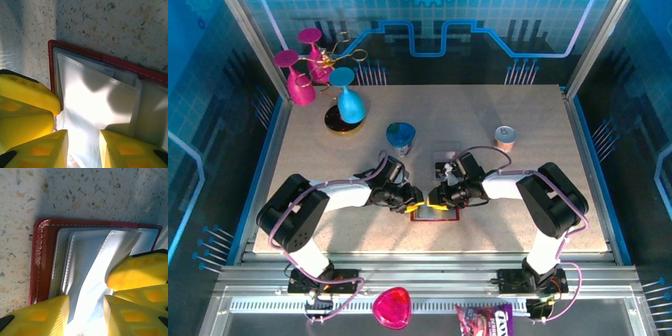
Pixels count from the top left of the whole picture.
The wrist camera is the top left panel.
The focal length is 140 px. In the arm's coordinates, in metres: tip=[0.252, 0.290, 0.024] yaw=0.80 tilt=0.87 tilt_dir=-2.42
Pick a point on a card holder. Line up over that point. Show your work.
Card holder: at (165, 78)
Going straight down, the gripper lands at: (95, 129)
Offset right in the image ≈ 0.037 m
Offset up in the image ≈ 0.048 m
Image right, in the arm's axes = (cos(yaw), sin(yaw)) = (cos(0.80), sin(0.80)) = (0.697, 0.717)
Image up, in the arm's axes = (-sin(yaw), cos(yaw)) = (-0.717, 0.697)
Move = offset right · image right + offset up · image up = 0.037 · (0.697, 0.717) + 0.048 · (-0.717, 0.697) = (-0.009, 0.060) m
Target = tip + move = (0.252, 0.290) + (-0.009, 0.060) = (0.243, 0.350) m
Distance to move = √((-0.009)² + 0.060²) = 0.061 m
Already lined up (within 0.02 m)? 0.061 ≥ 0.02, so no
